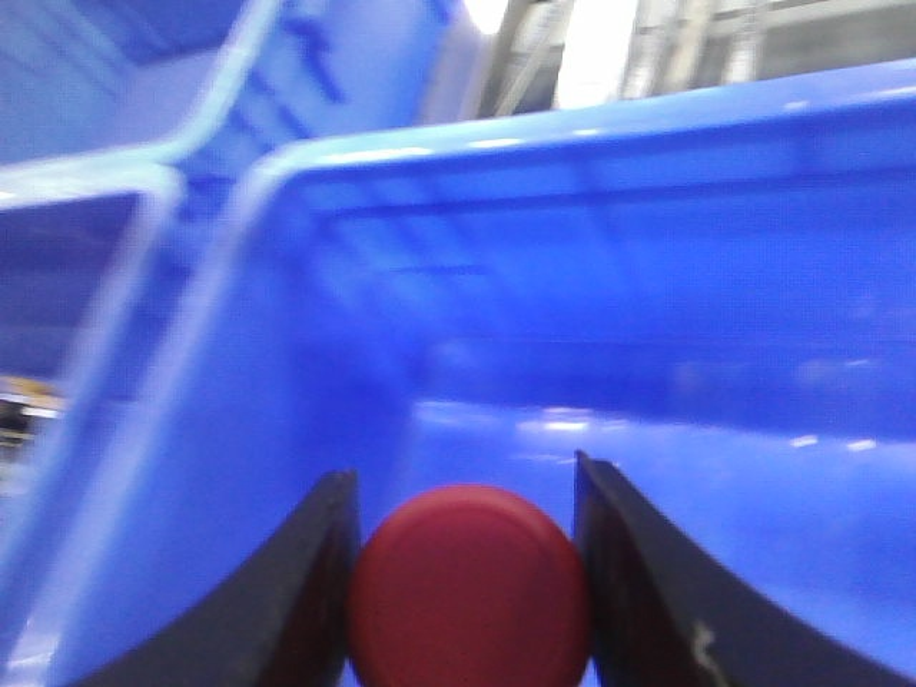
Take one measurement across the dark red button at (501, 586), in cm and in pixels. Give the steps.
Actual span ≈ 3.3 cm
Opposite edges: (352, 586), (586, 586)
Apparent span = 586 - 352 = 234 px
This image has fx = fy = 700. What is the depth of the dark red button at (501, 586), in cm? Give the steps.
Distance = focal length * actual span / apparent span = 700 * 3.3 / 234 = 9.9 cm
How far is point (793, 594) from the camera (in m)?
0.29
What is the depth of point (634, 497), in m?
0.10
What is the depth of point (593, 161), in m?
0.25
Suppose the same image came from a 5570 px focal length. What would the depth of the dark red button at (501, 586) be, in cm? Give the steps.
Distance = focal length * actual span / apparent span = 5570 * 3.3 / 234 = 78.6 cm
